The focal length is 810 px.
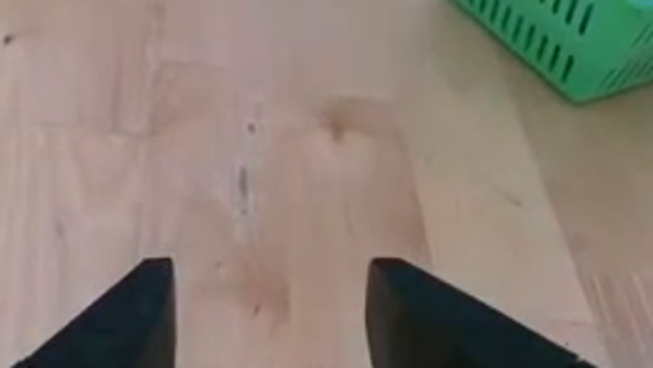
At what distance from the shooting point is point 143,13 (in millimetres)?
326

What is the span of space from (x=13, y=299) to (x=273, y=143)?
4.22 inches

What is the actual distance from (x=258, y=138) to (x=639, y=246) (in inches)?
5.17

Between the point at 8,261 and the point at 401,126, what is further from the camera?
the point at 401,126

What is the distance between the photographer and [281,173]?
0.28m

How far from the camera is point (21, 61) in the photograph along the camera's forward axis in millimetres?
290

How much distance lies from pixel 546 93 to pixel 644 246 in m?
0.08

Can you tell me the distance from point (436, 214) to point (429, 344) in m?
0.19

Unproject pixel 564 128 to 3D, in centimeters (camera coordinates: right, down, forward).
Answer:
(8.9, -2.2, 32.8)

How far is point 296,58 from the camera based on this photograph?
0.33 m

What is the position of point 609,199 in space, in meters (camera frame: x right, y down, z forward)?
(0.096, 0.005, 0.303)

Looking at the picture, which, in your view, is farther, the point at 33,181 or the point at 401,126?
the point at 401,126

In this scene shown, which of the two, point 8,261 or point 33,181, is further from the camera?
point 33,181

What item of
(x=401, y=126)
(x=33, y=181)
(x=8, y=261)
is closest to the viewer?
(x=8, y=261)

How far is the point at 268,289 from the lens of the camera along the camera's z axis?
24.3 centimetres

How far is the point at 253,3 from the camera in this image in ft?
1.13

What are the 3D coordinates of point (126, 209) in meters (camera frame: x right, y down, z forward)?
(-0.064, 0.008, 0.252)

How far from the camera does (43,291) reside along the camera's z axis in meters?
0.22

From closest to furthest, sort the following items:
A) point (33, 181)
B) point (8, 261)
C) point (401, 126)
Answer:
point (8, 261) → point (33, 181) → point (401, 126)

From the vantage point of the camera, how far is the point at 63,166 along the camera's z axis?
0.26 meters

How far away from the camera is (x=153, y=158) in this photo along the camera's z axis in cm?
26.9

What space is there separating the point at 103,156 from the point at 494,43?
0.592 feet

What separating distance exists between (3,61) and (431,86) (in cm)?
16.6
